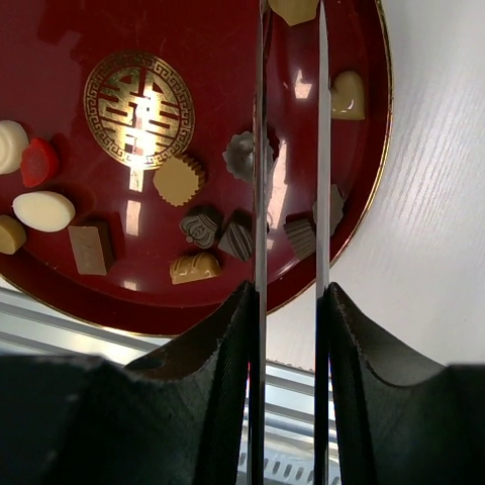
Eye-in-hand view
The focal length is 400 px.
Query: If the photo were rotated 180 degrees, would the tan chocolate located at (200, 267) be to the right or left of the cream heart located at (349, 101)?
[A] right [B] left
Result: [A] right
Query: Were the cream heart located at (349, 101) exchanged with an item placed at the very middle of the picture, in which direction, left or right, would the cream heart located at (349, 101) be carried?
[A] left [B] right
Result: [A] left
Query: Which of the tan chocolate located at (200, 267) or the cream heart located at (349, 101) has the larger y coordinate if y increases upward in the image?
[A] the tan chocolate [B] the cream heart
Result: [B] the cream heart
